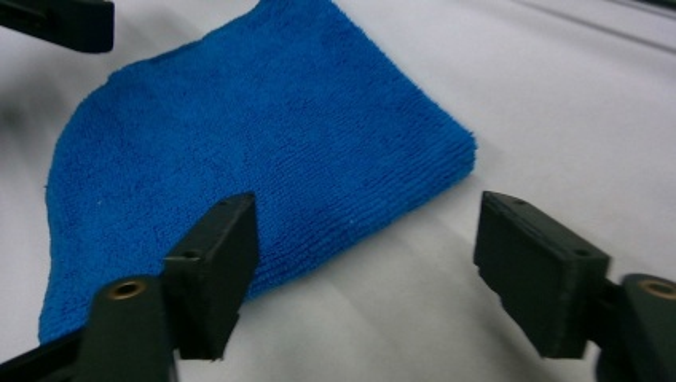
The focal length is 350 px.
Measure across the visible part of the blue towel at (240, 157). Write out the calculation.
Physical size ≈ 15.6 cm
Endpoints: (51, 251), (404, 77)
Size in pixels = sqrt((404 - 51)^2 + (251 - 77)^2) = 394 px
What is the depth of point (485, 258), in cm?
8.9
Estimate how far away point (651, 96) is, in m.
0.134
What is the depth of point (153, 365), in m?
0.047
